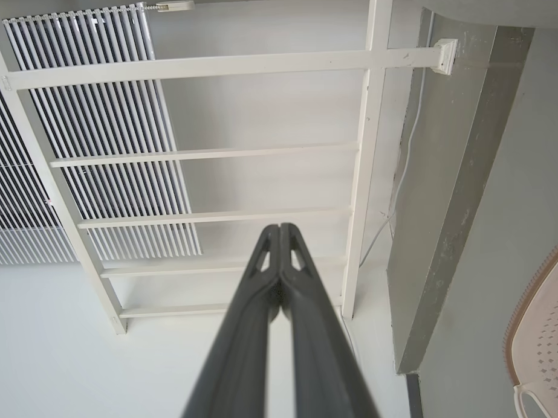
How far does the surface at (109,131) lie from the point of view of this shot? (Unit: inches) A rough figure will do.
32
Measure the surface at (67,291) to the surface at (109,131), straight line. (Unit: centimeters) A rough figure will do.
76
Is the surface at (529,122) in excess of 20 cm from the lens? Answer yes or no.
Yes.
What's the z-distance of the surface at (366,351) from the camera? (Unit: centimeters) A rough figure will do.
110
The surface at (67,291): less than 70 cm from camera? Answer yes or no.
No.
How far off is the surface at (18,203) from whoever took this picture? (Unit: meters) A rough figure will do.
1.06
